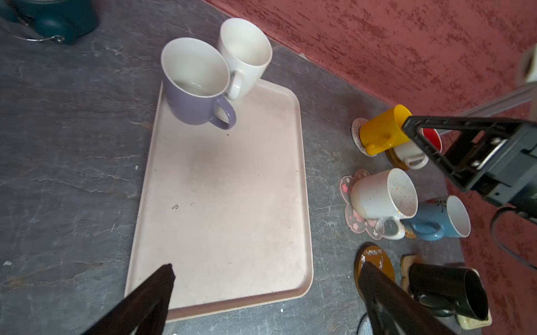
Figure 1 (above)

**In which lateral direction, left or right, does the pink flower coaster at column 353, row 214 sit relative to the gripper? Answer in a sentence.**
Horizontally, the pink flower coaster at column 353, row 214 is offset from the gripper to the right.

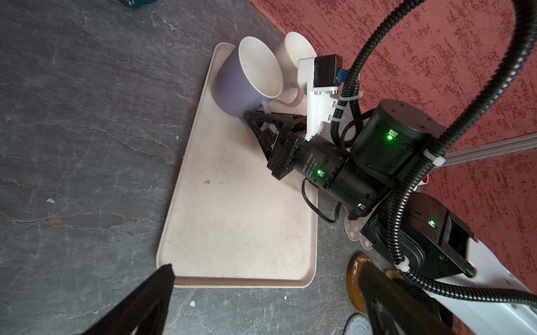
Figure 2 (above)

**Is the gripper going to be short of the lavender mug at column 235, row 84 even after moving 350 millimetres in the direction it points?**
nope

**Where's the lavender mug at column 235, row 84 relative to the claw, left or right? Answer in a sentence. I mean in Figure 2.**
Compared with the jaws, the lavender mug at column 235, row 84 is off to the left.

